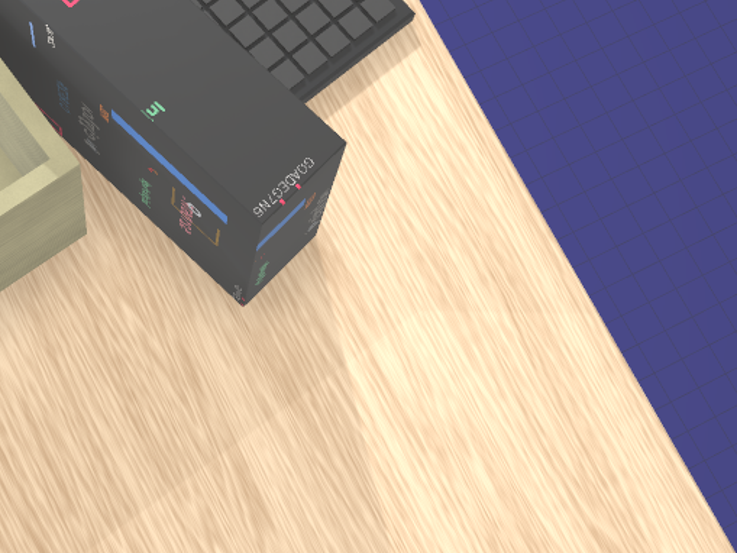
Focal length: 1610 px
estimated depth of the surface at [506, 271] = 99.7 centimetres
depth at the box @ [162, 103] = 83.0 centimetres
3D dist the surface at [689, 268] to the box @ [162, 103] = 121.8 centimetres
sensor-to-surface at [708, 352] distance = 191.5 centimetres
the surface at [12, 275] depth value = 93.9 centimetres
